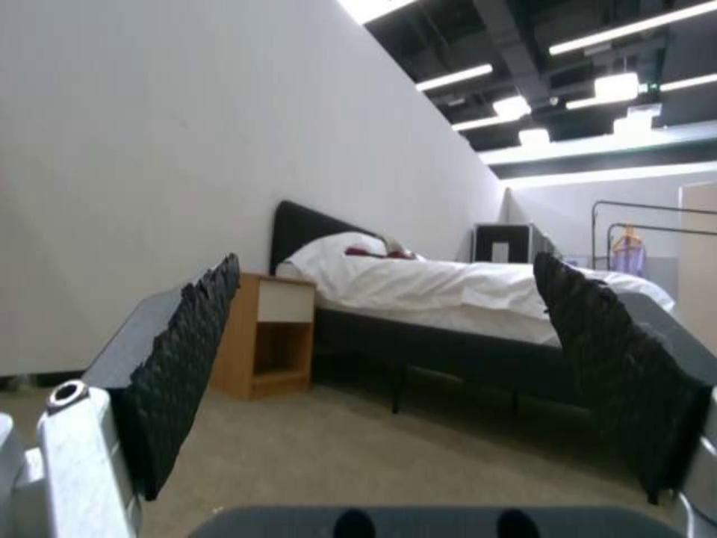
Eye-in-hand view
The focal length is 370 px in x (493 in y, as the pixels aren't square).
Let me know the depth of pixel (385, 194).
About 3.33m

What's the depth of pixel (98, 318) in this frame?
About 1.65m

What's the distance from my viewpoint to pixel (145, 223)?
About 1.80m

Is it pixel (299, 177) or pixel (649, 144) that's farther from the camera?
Pixel (649, 144)

Say the depth of pixel (468, 69).
About 6.14m

Depth estimate for pixel (344, 385), please.
About 2.13m

Please compute the straight-line distance between pixel (649, 144) and pixel (385, 194).
About 5.69m

